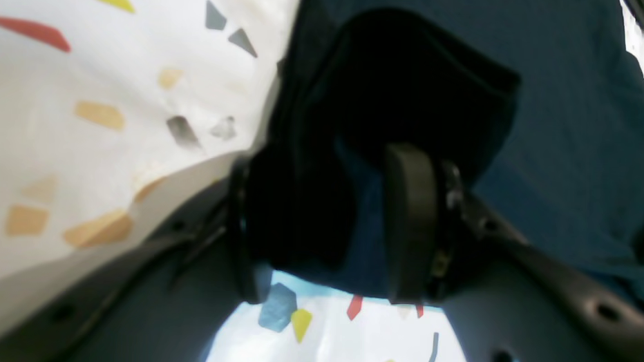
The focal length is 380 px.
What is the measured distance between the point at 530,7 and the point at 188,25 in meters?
0.215

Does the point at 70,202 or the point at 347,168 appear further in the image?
the point at 347,168

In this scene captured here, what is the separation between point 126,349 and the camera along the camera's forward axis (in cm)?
6.1

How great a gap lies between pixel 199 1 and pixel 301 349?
4.29 inches

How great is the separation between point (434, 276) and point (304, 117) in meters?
0.061

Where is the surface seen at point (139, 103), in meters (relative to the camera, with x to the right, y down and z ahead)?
(-0.045, -0.019, 0.096)

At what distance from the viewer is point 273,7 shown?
123 millimetres

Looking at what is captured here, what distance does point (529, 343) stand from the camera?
0.208 feet

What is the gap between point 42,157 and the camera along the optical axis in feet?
0.275

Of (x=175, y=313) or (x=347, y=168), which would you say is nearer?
(x=175, y=313)

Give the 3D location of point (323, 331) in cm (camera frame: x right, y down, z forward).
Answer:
(0.1, 5.1, 12.5)

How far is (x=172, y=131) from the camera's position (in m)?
0.101

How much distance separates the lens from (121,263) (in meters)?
0.068

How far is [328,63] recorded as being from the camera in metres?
0.121

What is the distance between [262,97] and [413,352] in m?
0.117

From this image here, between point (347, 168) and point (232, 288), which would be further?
point (347, 168)

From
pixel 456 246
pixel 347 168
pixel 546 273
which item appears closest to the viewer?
pixel 546 273

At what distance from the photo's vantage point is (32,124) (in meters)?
0.083

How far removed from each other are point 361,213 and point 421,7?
107 millimetres

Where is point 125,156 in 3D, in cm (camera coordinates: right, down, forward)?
(-4.8, -0.6, 9.4)

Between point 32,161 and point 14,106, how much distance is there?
1.2 centimetres

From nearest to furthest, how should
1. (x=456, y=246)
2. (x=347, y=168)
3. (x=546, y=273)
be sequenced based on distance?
(x=546, y=273) < (x=456, y=246) < (x=347, y=168)

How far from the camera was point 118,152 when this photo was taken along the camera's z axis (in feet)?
0.304
